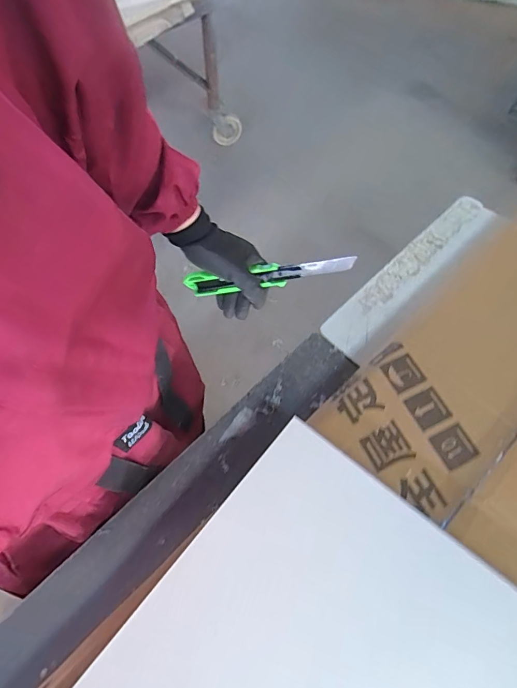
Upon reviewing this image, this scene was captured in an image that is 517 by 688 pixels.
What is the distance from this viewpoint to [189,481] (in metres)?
0.497

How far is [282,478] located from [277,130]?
1620mm

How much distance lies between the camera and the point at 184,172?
0.408 metres

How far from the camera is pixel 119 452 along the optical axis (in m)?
0.412

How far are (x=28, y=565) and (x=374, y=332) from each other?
0.510 meters

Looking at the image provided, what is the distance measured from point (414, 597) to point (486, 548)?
0.088 metres

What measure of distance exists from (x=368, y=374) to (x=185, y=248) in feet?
0.861

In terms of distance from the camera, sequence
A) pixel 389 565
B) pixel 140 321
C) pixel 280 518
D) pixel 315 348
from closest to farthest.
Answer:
pixel 140 321
pixel 389 565
pixel 280 518
pixel 315 348

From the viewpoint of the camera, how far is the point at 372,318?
23.35 inches

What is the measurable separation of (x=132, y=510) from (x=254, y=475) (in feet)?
0.498

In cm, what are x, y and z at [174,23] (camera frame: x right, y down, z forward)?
(-25.9, -98.9, 126.8)

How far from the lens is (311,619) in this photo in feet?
1.349

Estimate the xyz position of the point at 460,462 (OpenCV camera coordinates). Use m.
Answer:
(0.218, 0.128, 0.444)

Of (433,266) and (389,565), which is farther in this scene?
(433,266)

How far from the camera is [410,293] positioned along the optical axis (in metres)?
0.611

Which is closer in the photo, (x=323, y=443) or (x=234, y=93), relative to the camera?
(x=323, y=443)

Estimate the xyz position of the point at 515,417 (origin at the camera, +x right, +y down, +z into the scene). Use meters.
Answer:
(0.293, 0.084, 0.469)

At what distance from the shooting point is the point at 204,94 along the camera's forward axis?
1.562 m

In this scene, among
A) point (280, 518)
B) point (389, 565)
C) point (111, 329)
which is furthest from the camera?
point (280, 518)

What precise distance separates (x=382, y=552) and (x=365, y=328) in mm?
292

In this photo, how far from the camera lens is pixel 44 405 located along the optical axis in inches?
6.56

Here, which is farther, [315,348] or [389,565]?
[315,348]

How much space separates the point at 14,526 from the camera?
11.45 inches
